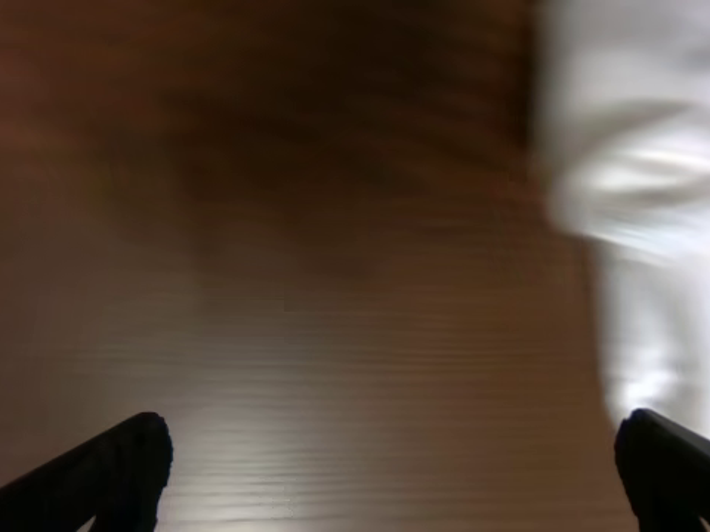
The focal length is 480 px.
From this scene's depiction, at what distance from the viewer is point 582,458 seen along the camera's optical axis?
223 mm

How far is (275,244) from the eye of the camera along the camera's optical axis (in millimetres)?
189

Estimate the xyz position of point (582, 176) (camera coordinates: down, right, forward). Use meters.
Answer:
(-0.041, 0.104, 0.212)

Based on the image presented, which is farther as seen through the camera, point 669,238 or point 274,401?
point 669,238

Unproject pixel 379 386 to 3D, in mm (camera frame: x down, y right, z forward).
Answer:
(50, 11, 201)

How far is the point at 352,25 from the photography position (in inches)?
7.42

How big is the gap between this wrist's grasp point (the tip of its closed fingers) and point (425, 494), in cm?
13.3

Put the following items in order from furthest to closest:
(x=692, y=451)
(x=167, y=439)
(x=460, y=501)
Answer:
(x=460, y=501) → (x=167, y=439) → (x=692, y=451)

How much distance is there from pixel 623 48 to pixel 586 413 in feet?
0.568

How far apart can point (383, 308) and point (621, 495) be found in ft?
0.525

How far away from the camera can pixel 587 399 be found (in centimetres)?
22.1

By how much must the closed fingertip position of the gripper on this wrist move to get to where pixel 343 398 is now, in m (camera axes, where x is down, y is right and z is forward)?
(0.020, -0.011, 0.103)

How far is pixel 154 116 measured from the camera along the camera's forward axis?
17.8cm

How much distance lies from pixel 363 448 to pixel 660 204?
0.594ft

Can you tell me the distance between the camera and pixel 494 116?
0.664 feet

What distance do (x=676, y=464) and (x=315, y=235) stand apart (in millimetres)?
143

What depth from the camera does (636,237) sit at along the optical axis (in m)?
0.220

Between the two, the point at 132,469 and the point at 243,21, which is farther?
the point at 243,21

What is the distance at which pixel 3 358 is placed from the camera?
0.174 metres

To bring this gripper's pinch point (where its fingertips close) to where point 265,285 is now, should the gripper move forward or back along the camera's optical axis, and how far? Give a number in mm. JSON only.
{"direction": "forward", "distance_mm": 94}

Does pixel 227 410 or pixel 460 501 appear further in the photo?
pixel 460 501

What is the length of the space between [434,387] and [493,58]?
14.4cm

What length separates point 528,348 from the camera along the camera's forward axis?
0.213 meters

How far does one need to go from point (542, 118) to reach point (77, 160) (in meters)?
0.184

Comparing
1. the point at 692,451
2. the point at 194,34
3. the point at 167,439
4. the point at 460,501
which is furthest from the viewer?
the point at 460,501

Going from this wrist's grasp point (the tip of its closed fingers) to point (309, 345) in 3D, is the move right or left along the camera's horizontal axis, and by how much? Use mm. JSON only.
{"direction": "left", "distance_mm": 25}

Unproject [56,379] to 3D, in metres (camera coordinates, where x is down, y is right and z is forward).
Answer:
(0.040, -0.105, 0.177)
